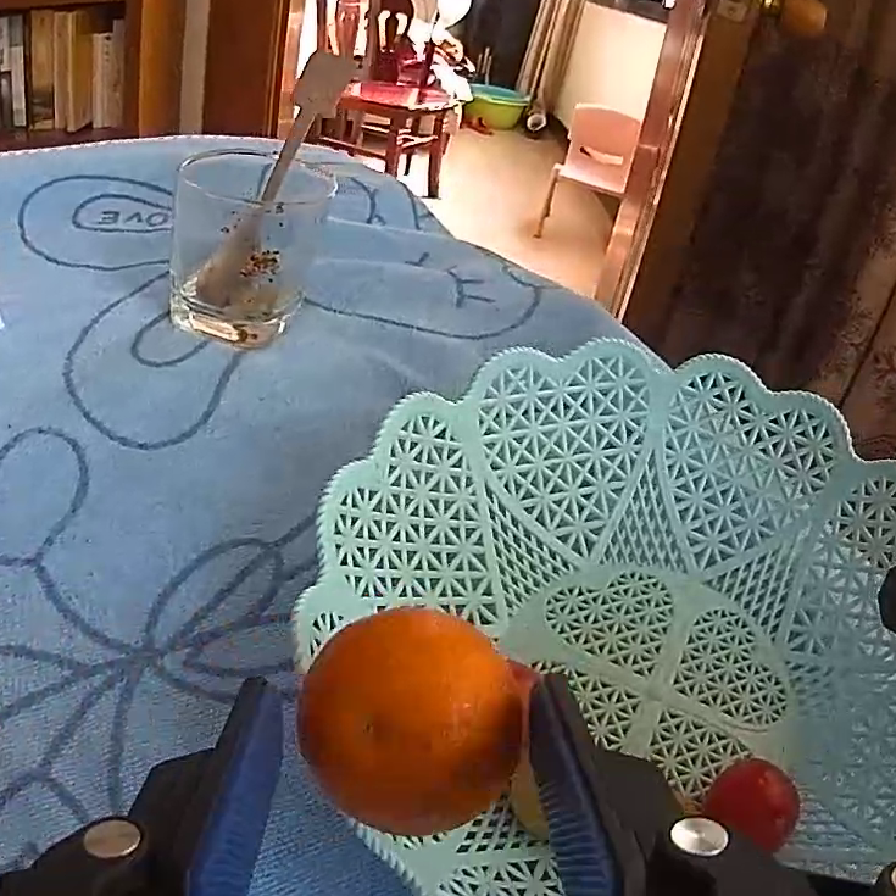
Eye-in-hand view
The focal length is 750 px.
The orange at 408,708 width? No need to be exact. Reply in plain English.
A grasp on the orange at 408,708 requires a jaw opening of about 4cm.
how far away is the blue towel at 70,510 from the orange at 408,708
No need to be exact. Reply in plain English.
From the orange at 408,708 to the blue towel at 70,510 it is 18cm.
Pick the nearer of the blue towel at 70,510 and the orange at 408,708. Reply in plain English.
Weighing the blue towel at 70,510 against the orange at 408,708 for camera distance, the nearer is the orange.
